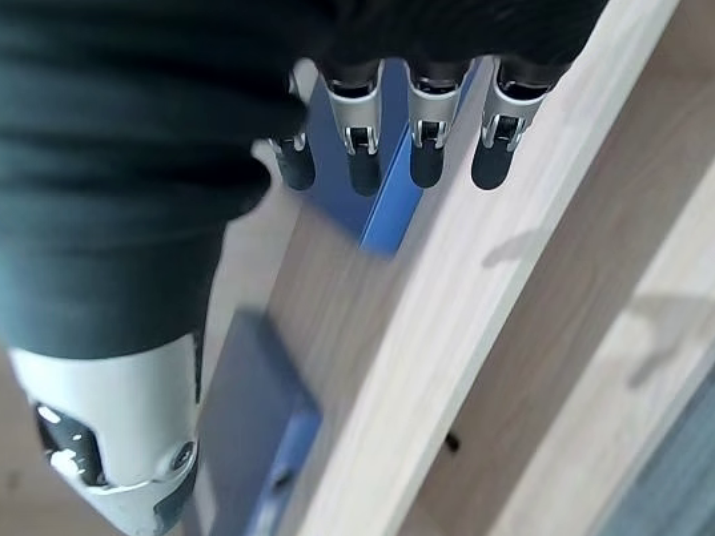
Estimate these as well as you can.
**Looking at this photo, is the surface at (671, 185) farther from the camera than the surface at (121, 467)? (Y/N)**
Y

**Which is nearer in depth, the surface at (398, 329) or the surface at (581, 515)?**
The surface at (398, 329)

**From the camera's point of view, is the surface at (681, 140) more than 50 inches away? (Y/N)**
N

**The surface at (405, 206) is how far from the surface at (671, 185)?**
16.6 inches

